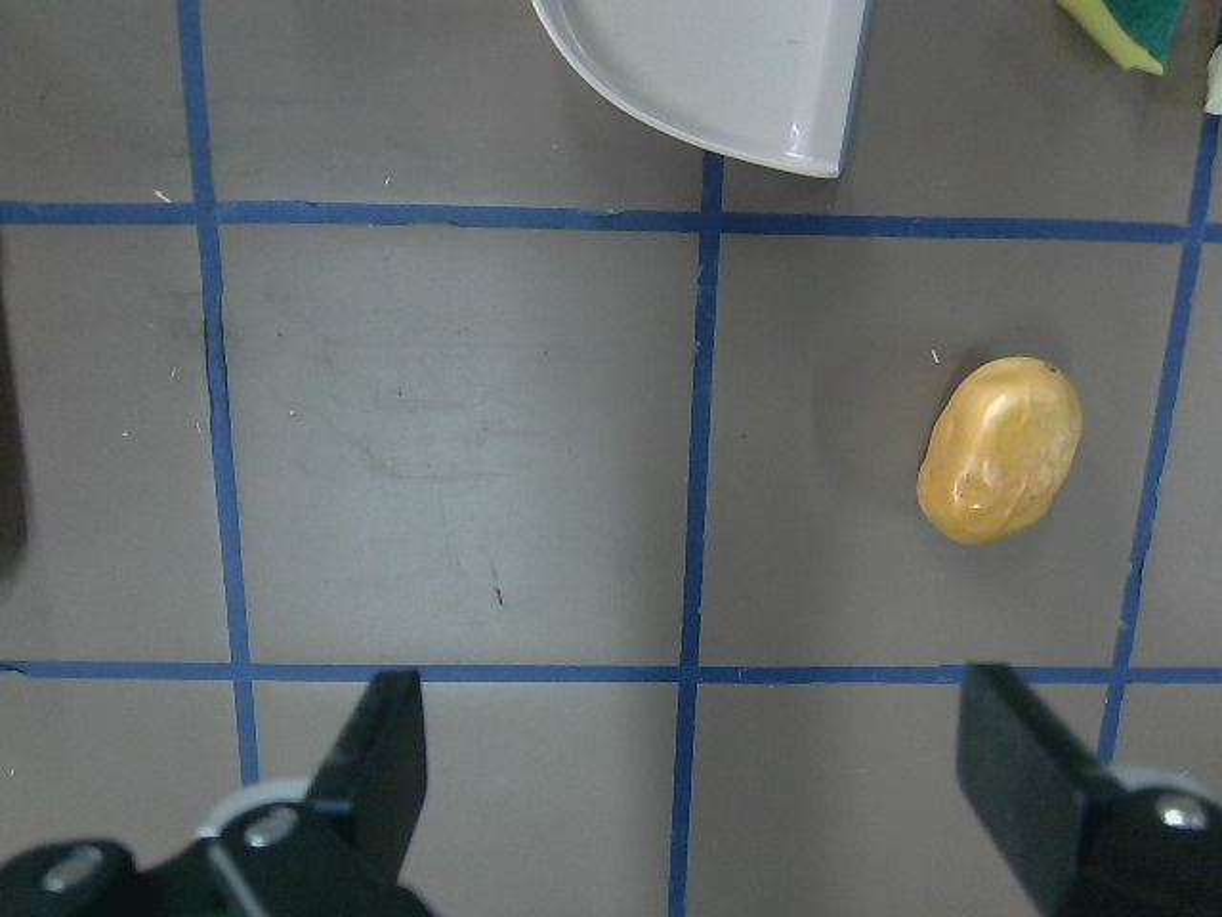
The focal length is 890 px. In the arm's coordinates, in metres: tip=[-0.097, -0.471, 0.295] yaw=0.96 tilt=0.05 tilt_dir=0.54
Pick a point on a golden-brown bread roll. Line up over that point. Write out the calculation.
Golden-brown bread roll: at (999, 447)
Where the gripper would land: (633, 400)
Error right in the image ≈ 0.165 m
Error up in the image ≈ -0.018 m
Image right, in the arm's axes = (cos(yaw), sin(yaw)) = (cos(0.96), sin(0.96)) = (0.574, 0.819)
Image up, in the arm's axes = (-sin(yaw), cos(yaw)) = (-0.819, 0.574)
Move = error right * image right + error up * image up = 0.165 * (0.574, 0.819) + (-0.018) * (-0.819, 0.574) = (0.109, 0.125) m
Target = tip + move = (-0.097, -0.471) + (0.109, 0.125) = (0.012, -0.346) m
Distance to move = sqrt(0.109^2 + 0.125^2) = 0.166 m
Lined up to begin with (within 0.02 m)? 0.166 >= 0.02, so no
